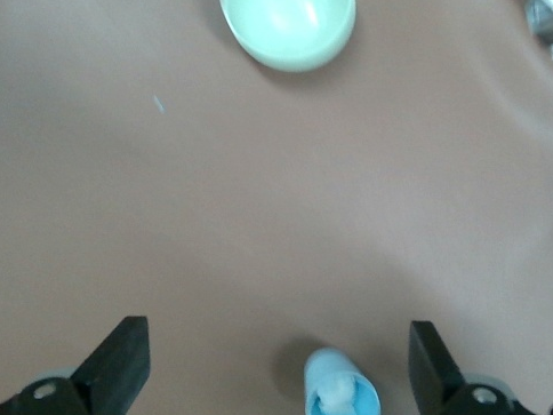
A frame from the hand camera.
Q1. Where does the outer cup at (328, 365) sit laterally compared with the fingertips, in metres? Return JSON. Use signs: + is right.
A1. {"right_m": 0.032}

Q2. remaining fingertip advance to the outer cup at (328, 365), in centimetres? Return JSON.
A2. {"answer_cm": 30.0}

